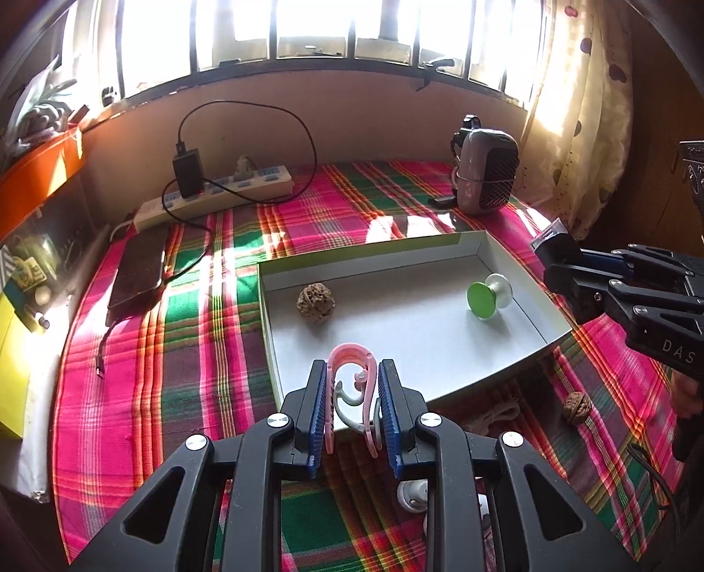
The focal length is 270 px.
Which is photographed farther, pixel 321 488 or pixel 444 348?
pixel 444 348

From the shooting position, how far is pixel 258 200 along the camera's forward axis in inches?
13.70

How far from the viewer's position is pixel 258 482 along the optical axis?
52 mm

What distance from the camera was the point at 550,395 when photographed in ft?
0.571

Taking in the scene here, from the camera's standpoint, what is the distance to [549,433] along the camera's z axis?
0.151 m

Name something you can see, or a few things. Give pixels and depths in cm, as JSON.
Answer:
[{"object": "green-and-white knob", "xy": [486, 299], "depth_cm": 21.3}, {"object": "dark phone", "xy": [139, 268], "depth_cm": 23.9}, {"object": "white earbud", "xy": [412, 495], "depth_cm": 11.8}, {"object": "rough brown nut", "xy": [316, 302], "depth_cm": 19.8}, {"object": "small grey fan heater", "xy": [486, 169], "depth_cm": 30.3}, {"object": "power strip", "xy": [211, 193], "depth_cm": 33.5}]

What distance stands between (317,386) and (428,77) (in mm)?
589

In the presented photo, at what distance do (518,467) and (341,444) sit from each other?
4.83 inches

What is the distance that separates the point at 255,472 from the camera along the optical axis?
0.181ft

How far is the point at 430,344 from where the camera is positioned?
0.679 feet

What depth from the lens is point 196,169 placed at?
0.314m

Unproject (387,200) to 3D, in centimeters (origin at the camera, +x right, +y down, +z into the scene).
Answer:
(5.3, -14.5, 38.0)

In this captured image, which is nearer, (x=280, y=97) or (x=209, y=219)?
(x=209, y=219)

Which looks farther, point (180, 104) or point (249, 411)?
point (180, 104)

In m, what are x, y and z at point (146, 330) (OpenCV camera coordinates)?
(-0.191, 0.029, 0.198)

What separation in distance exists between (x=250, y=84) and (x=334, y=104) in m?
0.158

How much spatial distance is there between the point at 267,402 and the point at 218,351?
0.202ft

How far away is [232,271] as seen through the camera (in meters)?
0.256
